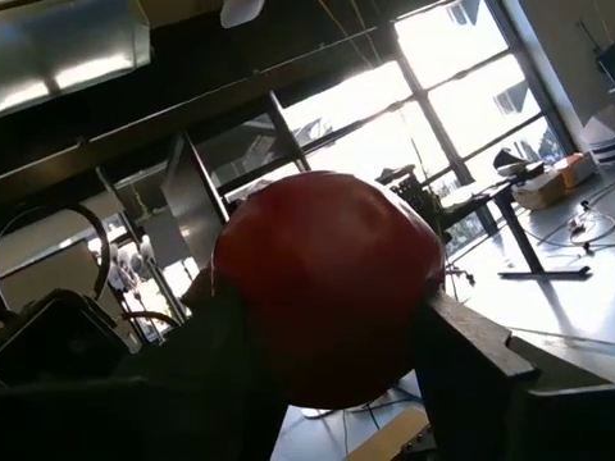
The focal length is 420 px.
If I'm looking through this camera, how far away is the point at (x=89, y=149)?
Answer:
302.6 centimetres
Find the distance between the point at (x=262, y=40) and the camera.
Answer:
365.6 centimetres
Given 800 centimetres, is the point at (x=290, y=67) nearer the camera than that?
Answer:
yes
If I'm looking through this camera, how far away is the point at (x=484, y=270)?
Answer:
344.5 centimetres
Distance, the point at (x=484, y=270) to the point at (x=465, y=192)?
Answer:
92.3 centimetres
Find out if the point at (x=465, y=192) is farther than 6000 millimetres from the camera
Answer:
no
